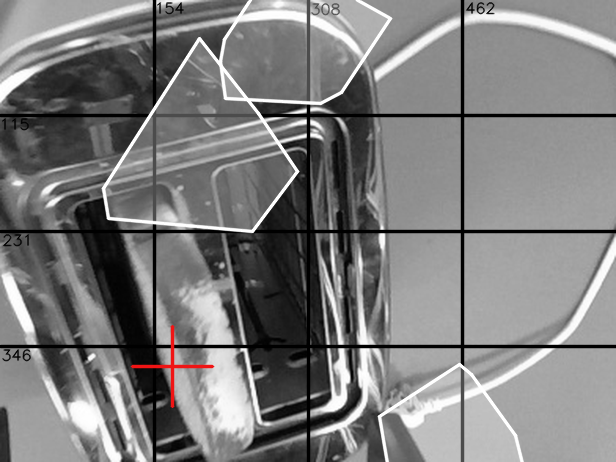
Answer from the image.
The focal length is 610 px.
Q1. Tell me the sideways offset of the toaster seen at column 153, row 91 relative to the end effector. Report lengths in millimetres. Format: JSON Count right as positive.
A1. {"right_mm": -16}

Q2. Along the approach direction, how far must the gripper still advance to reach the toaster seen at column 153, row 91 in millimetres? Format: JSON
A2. {"answer_mm": 46}

